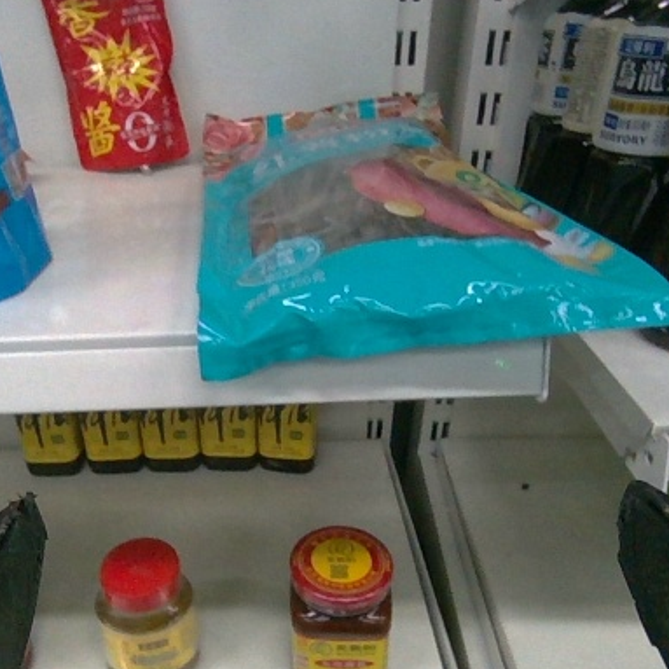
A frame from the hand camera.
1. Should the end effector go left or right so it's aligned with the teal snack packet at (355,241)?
Right
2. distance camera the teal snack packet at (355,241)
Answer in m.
Approximately 0.323 m
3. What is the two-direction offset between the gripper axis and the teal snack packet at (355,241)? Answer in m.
Right by 0.035 m / down by 0.042 m
